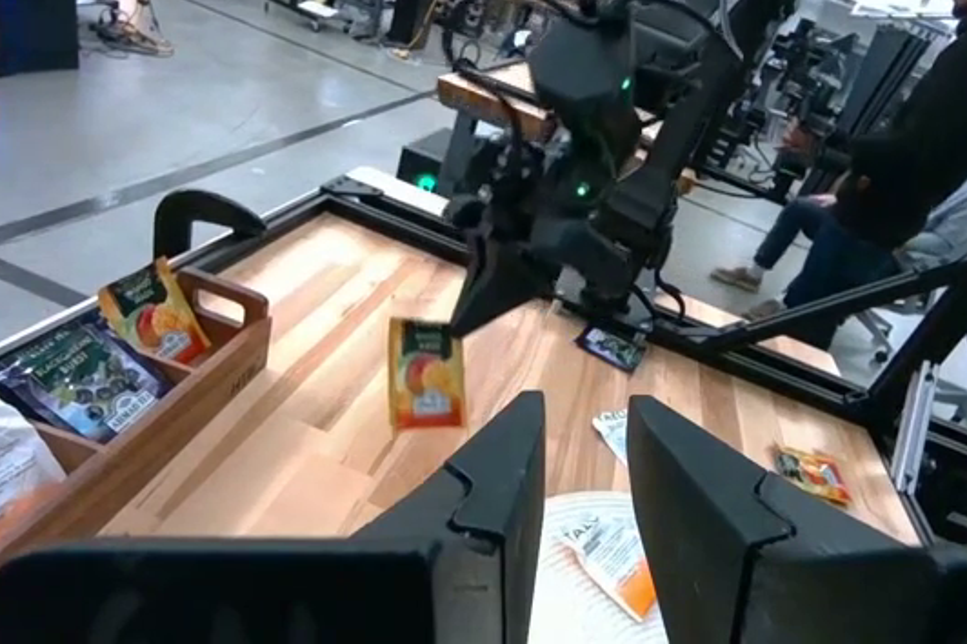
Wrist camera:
- gripper lateral delta to the wooden tray at (113, 468): 9.6 in to the left
- fingers to the wooden tray at (113, 468) forward along the gripper's pointing direction: 6.8 in
